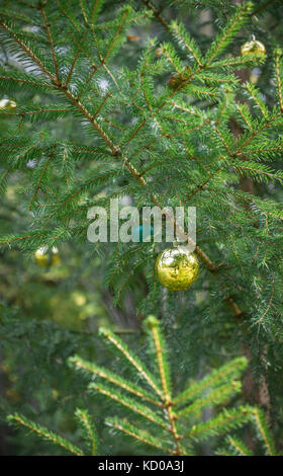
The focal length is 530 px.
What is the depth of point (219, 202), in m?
0.771
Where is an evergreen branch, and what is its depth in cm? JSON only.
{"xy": [164, 376], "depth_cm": 60.6}
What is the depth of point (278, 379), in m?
1.068
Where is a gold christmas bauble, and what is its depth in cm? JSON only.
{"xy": [177, 267], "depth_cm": 77.5}
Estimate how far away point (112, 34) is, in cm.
65.9
